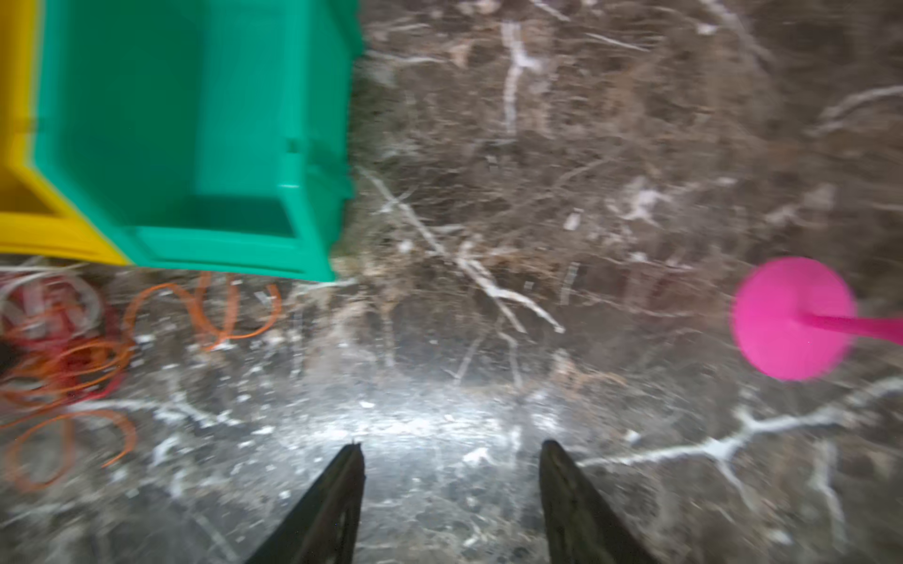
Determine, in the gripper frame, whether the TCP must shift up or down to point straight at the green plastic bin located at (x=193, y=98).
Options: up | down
up
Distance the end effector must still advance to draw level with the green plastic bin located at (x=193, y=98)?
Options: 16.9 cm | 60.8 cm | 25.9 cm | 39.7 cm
16.9 cm
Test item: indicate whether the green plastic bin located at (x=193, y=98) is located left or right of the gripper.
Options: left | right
left
